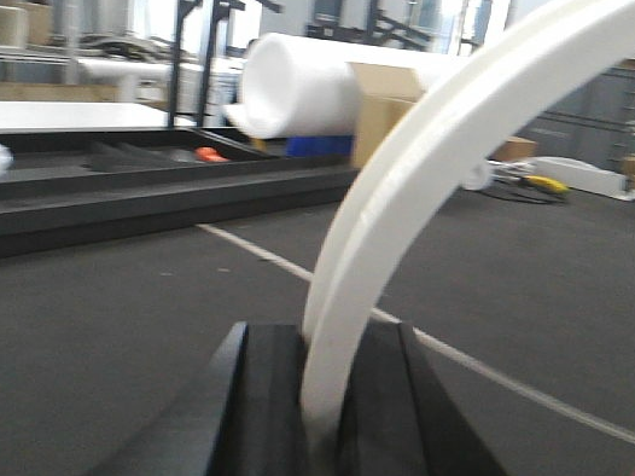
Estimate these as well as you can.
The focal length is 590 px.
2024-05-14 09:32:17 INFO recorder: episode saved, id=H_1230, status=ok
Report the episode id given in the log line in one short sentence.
The episode id is H_1230.
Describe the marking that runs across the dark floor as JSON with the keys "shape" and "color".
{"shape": "line", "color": "white"}
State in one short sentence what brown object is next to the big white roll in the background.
A brown cardboard box is next to the big white roll.
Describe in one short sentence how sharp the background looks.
The background looks soft and blurry.
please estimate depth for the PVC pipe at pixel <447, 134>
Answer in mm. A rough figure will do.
89 mm
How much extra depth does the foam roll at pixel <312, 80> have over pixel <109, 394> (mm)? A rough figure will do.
1132 mm
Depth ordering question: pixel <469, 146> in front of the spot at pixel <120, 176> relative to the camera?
Yep
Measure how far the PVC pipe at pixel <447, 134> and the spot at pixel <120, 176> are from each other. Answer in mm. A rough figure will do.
1189 mm
